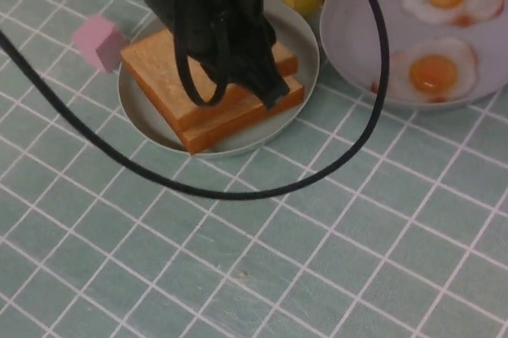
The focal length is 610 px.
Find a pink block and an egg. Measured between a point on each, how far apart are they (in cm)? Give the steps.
Pink block: at (98, 38), depth ≈ 58.8 cm
Egg: at (434, 68), depth ≈ 53.3 cm
Difference in the image plane ≈ 30.4 cm
Depth difference = 58.8 - 53.3 = 5.5 cm
Total distance = √(difference in the image plane² + depth difference²) = √(30.4² + 5.5²) = 30.9 cm
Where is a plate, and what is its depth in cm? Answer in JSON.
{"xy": [296, 36], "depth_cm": 57.7}
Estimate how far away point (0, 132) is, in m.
0.611
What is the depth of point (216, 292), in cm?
49.6
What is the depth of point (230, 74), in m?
0.418
